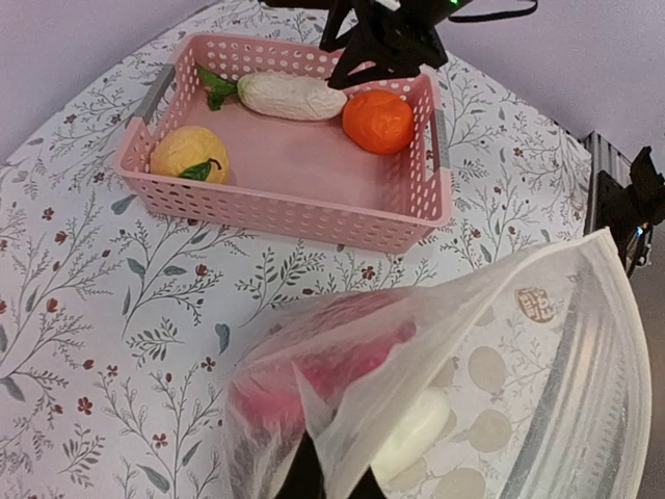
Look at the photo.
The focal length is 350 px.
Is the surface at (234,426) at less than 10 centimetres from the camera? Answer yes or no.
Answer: no
